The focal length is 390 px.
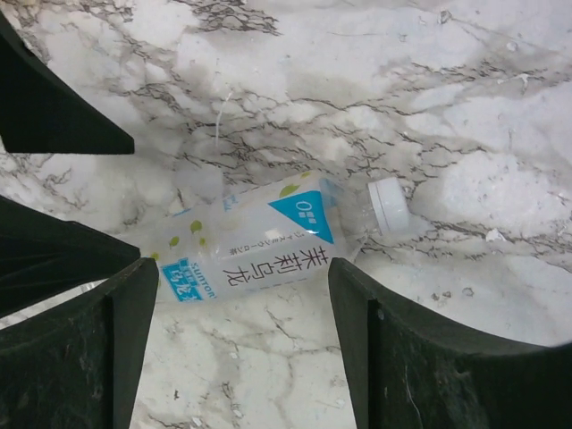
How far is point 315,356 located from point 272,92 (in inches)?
7.33

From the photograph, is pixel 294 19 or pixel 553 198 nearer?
pixel 553 198

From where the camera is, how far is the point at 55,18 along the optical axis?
0.31m

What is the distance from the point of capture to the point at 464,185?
24.1 centimetres

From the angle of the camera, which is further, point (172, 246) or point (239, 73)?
point (239, 73)

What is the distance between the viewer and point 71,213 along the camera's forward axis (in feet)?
1.06

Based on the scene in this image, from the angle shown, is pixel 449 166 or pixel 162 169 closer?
pixel 449 166

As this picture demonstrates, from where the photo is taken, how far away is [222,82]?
278mm

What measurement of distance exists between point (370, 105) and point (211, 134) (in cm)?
11.4

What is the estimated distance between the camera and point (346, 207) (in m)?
0.26

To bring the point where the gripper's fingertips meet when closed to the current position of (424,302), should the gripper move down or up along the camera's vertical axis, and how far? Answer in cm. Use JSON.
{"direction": "down", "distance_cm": 3.6}

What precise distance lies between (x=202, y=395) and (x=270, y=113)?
222 millimetres

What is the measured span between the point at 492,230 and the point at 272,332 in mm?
158

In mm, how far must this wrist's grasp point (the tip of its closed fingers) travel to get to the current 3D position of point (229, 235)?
69

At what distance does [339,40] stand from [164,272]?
0.18 metres

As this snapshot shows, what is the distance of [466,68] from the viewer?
0.24 m

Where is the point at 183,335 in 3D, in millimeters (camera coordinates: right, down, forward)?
(-81, 96, 300)

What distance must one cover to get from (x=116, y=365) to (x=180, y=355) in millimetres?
214

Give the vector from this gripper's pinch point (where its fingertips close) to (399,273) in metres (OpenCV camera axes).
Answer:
(0.090, 0.018, 0.106)

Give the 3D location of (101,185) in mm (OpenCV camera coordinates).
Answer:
(-154, -24, 312)

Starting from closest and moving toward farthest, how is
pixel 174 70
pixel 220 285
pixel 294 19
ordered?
pixel 220 285 < pixel 294 19 < pixel 174 70

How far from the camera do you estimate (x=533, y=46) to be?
0.23 meters

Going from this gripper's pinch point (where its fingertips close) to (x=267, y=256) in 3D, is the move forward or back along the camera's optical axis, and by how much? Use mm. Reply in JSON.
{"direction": "forward", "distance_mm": 63}

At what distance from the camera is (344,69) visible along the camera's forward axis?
25.5cm

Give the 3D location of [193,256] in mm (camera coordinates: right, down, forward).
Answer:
(-54, 24, 220)

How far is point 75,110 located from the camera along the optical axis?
218mm

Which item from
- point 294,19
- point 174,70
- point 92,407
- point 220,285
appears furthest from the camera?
point 174,70
